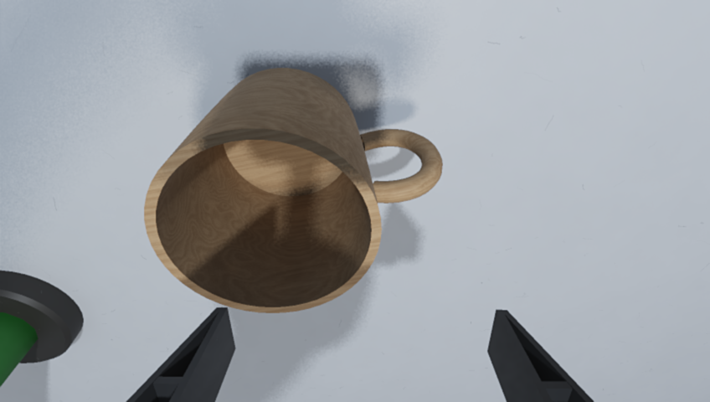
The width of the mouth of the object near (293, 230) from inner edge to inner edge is 8.4 centimeters.
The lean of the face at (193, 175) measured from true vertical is 1 deg.
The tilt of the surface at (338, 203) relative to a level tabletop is 88 deg.
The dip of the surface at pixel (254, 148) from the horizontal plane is 0 deg.
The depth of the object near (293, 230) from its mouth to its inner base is 9.4 centimeters.
